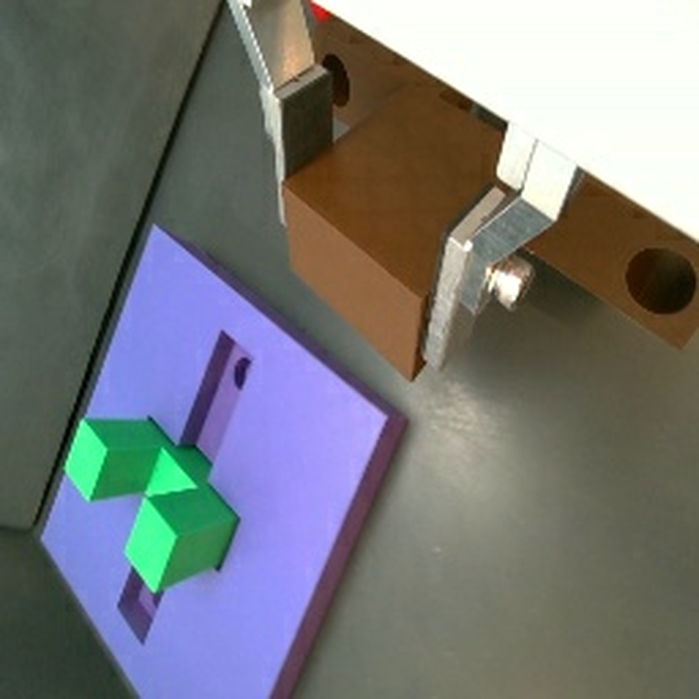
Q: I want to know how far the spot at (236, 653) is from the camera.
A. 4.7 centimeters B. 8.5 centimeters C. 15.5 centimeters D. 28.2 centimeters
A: D
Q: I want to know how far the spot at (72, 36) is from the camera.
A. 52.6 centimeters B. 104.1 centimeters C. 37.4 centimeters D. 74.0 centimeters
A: C
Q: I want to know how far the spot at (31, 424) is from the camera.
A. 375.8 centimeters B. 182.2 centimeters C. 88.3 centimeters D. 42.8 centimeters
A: D
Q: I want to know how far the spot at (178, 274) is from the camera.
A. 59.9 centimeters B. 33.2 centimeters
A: B
